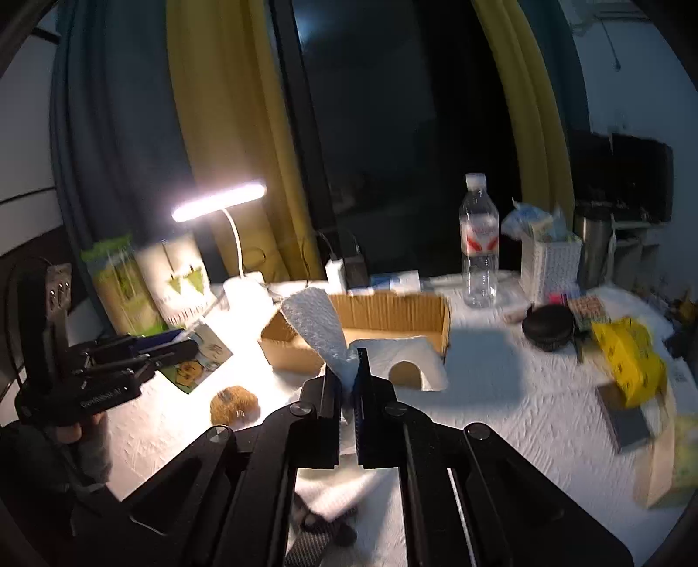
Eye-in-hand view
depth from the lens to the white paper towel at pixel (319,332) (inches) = 4.6
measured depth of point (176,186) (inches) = 23.8
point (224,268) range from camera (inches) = 29.3
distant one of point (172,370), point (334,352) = point (172,370)
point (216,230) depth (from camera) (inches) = 26.3
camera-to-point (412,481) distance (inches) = 1.9
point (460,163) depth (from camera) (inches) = 32.1
